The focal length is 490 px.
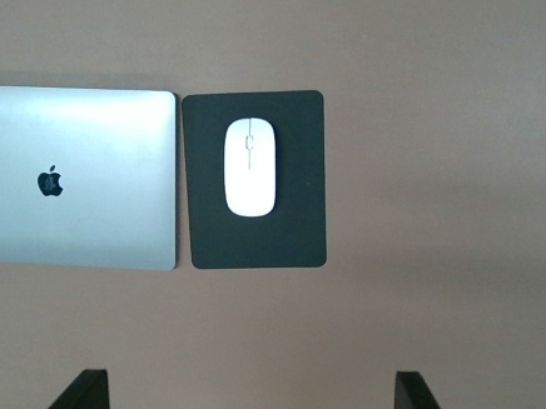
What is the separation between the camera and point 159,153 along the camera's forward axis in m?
0.566

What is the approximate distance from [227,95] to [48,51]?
21.3cm

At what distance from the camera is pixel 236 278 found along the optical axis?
0.594 meters

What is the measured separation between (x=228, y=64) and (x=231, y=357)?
1.170ft

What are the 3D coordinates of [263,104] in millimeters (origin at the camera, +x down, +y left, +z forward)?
(-115, 10, 560)

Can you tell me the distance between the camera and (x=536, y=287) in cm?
57.6

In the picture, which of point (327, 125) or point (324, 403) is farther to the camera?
point (324, 403)

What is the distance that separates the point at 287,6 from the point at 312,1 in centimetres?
2.8

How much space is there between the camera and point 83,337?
0.616 meters

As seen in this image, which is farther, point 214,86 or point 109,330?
point 109,330

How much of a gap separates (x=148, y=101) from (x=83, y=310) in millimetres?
274

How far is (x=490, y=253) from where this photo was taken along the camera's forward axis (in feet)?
1.878

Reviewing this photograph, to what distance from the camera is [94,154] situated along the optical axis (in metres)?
0.572

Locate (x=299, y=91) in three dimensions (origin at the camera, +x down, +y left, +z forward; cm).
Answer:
(-12.8, -3.1, 55.6)

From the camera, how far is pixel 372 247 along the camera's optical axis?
57.9cm

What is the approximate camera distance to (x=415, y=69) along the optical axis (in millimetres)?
546

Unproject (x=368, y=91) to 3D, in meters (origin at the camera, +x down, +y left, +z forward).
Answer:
(-0.128, -0.109, 0.553)

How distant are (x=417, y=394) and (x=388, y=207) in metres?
0.452

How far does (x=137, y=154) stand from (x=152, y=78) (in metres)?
0.090

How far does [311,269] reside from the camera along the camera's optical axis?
58.7 centimetres

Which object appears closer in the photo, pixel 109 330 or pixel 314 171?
pixel 314 171
